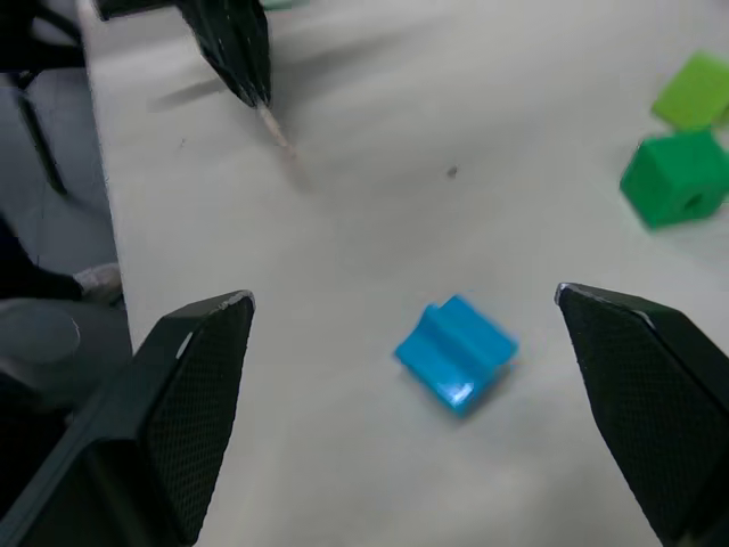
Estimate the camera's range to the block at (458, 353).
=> Roughly 14.9 centimeters.
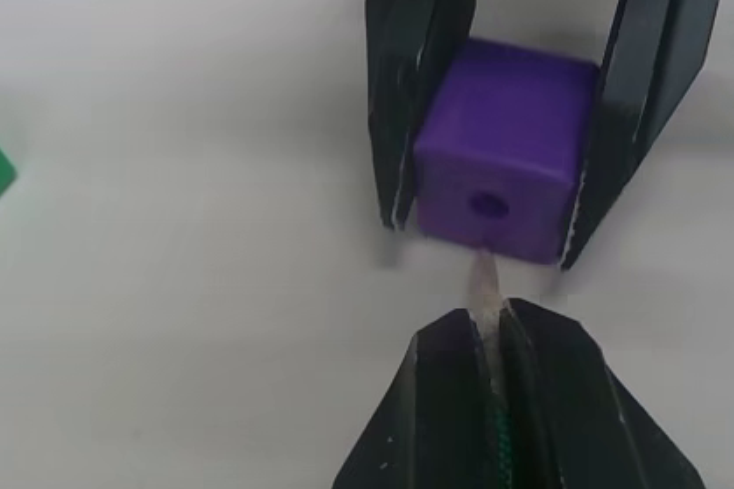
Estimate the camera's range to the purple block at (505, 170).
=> Roughly 12.8 centimeters.
